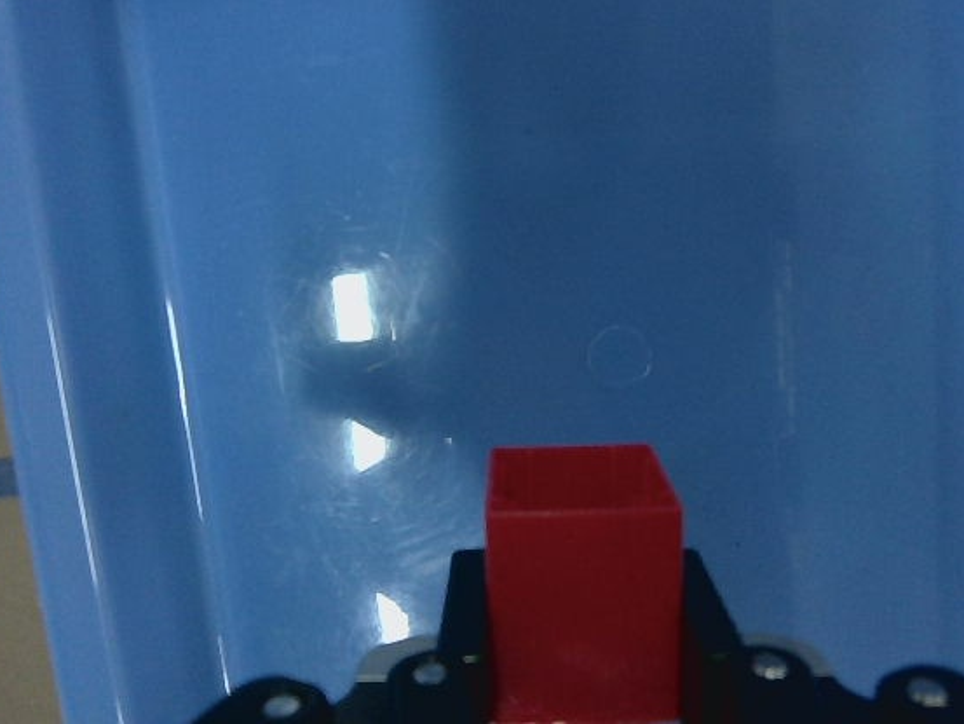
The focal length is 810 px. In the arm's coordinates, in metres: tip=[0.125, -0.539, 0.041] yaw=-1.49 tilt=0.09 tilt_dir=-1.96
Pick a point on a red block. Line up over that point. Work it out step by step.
Red block: at (581, 578)
Where the gripper would land: (574, 597)
Error right in the picture ~ -0.004 m
Error up in the picture ~ 0.017 m
Picture right, in the arm's axes = (cos(yaw), sin(yaw)) = (cos(-1.49), sin(-1.49)) = (0.081, -0.997)
Picture up, in the arm's axes = (-sin(yaw), cos(yaw)) = (0.997, 0.081)
Move = error right * picture right + error up * picture up = -0.004 * (0.081, -0.997) + 0.017 * (0.997, 0.081) = (0.017, 0.005) m
New position = tip + move = (0.125, -0.539) + (0.017, 0.005) = (0.142, -0.534) m
Distance to move = sqrt(0.017**2 + 0.005**2) = 0.018 m
Already lined up (within 0.02 m)? 0.018 < 0.02, so yes
